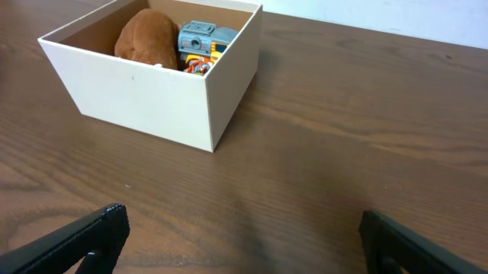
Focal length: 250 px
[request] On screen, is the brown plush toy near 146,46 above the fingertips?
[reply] yes
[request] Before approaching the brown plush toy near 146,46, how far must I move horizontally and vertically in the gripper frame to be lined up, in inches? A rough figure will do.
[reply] left by 5 and up by 2
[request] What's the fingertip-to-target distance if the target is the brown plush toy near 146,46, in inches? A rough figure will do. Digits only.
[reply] 11
